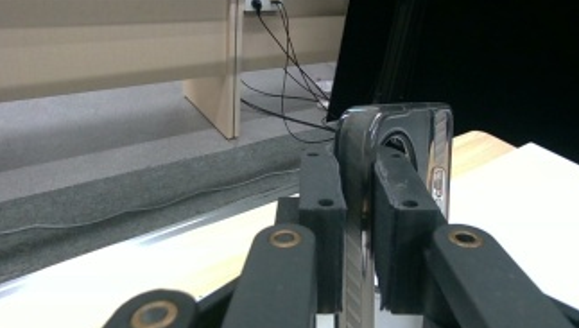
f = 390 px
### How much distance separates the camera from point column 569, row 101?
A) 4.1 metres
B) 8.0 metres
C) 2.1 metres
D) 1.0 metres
D) 1.0 metres

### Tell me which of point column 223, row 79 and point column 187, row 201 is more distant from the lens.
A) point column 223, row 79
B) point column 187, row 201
A) point column 223, row 79

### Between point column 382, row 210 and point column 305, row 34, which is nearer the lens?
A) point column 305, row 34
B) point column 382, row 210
B) point column 382, row 210

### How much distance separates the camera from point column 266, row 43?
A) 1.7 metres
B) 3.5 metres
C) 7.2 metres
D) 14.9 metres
A) 1.7 metres

